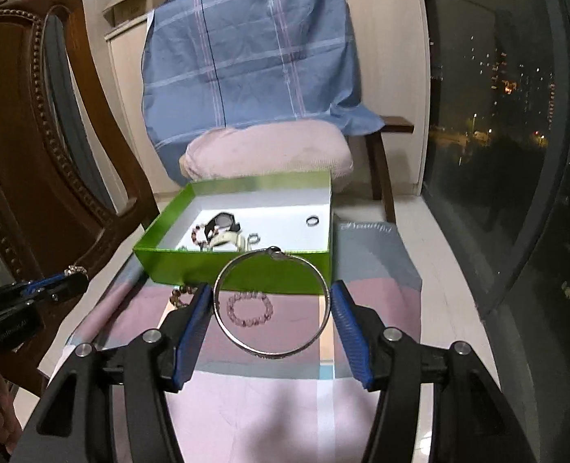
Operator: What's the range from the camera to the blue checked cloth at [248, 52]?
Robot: ~0.834 m
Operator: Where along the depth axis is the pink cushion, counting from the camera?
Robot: ~0.523 m
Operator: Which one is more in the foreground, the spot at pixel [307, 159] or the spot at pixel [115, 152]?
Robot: The spot at pixel [115, 152]
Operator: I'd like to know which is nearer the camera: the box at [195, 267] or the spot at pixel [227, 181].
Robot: The box at [195, 267]
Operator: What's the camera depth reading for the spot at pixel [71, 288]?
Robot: ~0.139 m
